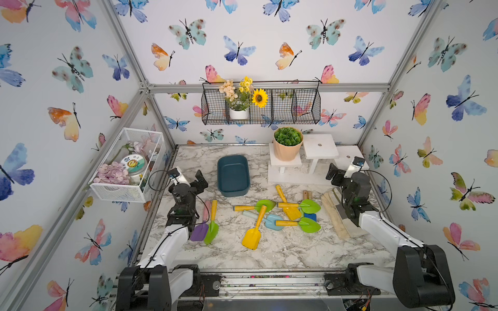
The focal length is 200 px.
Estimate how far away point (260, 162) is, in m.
1.155
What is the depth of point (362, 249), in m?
0.845
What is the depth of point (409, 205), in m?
0.863
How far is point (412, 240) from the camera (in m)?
0.468
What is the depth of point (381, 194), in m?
1.064
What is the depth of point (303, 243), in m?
0.857
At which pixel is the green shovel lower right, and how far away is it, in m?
(308, 224), 0.889 m
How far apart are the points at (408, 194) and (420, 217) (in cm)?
10.5
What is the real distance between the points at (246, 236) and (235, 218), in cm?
10.0
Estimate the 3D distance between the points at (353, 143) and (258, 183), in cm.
69.1
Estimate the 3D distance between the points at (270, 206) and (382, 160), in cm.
65.9
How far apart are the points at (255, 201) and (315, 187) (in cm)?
33.1
